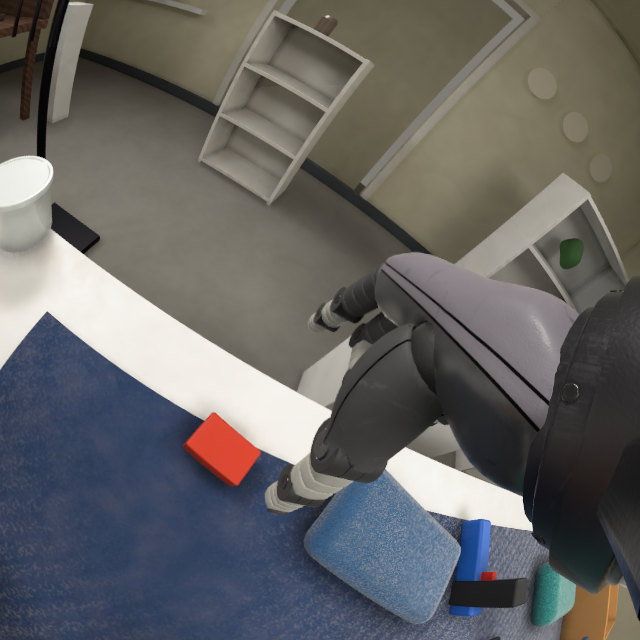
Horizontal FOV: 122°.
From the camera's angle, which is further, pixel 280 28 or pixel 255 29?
pixel 255 29

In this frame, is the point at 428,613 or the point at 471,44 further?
the point at 471,44

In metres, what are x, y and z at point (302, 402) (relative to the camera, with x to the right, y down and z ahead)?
(-0.024, 0.115, 0.406)

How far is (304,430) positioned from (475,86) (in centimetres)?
253.4

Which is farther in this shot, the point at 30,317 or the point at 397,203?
the point at 397,203

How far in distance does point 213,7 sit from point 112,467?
3.09 metres

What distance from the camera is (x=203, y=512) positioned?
0.26 meters

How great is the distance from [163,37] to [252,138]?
1.67 metres

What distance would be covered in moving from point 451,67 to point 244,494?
9.202 feet

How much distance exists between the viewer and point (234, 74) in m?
1.89

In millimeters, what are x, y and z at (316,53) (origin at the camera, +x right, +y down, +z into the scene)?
(-21, -1612, 1307)

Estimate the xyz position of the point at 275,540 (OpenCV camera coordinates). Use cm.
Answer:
(-5.1, 25.4, 27.8)

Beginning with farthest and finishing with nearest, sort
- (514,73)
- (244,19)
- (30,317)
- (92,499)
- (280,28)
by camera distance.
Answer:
(244,19) → (514,73) → (280,28) → (30,317) → (92,499)

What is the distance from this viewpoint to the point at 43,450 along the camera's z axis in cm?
19.0

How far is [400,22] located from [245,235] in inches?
83.67

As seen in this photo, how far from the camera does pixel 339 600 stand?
262 mm

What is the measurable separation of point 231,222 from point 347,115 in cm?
152.3

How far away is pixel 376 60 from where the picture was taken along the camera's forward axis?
1.74 meters

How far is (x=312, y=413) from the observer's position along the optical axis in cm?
40.5

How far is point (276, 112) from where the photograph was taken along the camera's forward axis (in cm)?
164.0

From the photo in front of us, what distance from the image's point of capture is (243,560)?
24.6cm

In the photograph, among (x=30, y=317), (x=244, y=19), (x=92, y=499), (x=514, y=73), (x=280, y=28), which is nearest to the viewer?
(x=92, y=499)

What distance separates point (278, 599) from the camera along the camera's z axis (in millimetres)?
234
